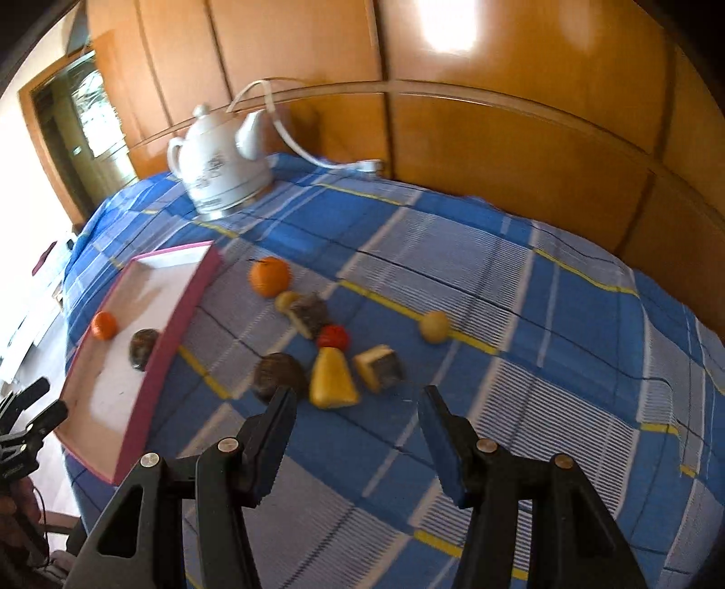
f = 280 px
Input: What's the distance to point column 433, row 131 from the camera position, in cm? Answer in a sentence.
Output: Point column 433, row 131 has a depth from the camera of 32.4 centimetres.
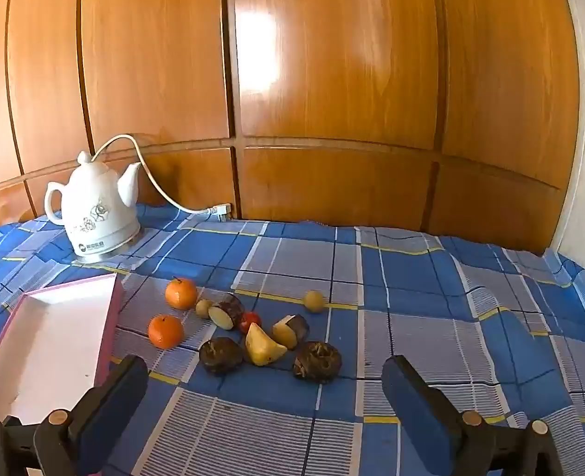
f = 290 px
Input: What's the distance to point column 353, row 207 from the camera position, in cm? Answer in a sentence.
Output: Point column 353, row 207 has a depth from the camera of 55.8 centimetres.
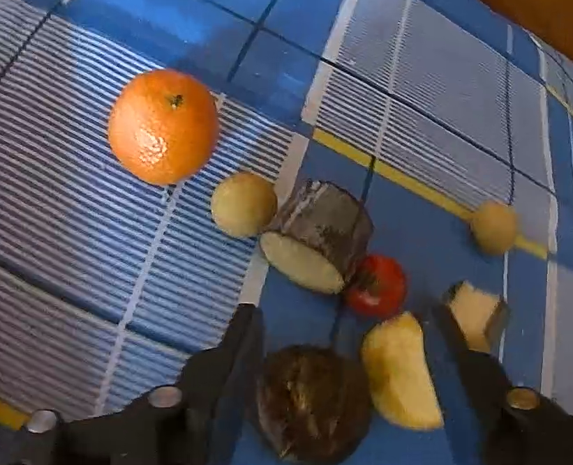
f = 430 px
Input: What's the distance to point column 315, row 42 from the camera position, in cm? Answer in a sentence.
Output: Point column 315, row 42 has a depth from the camera of 21.5 centimetres.
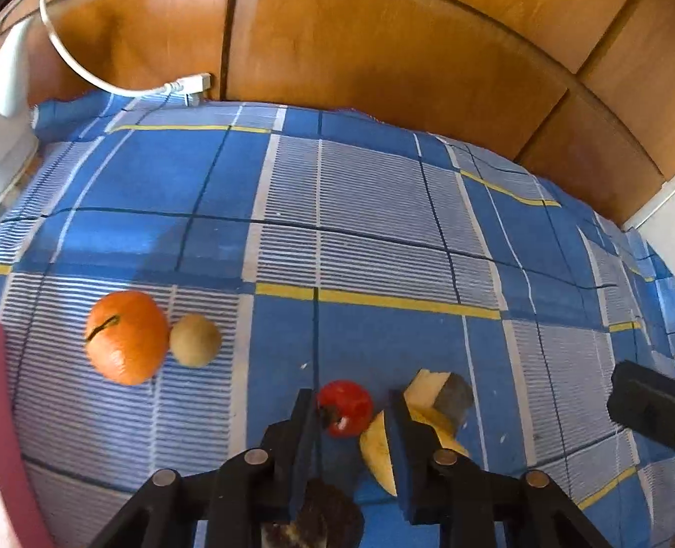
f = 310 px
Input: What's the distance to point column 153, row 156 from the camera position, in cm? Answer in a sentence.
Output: Point column 153, row 156 has a depth from the camera of 19.9 centimetres.
